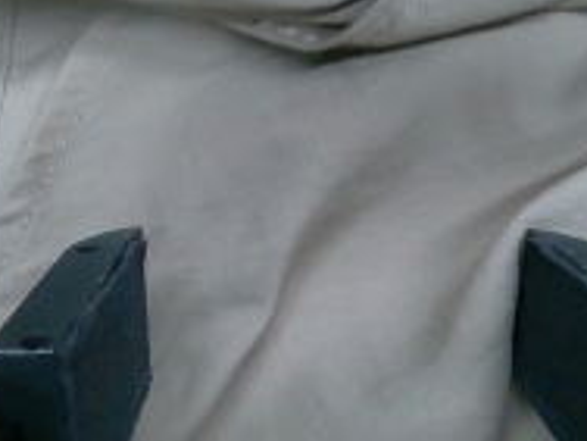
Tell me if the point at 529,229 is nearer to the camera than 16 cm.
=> yes
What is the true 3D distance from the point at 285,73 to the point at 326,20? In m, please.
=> 0.013 m
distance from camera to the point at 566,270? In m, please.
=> 0.085 m
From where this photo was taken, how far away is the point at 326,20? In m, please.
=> 0.120 m
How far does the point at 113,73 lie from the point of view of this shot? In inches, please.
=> 4.6 in
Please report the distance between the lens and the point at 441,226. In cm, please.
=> 10.3 cm
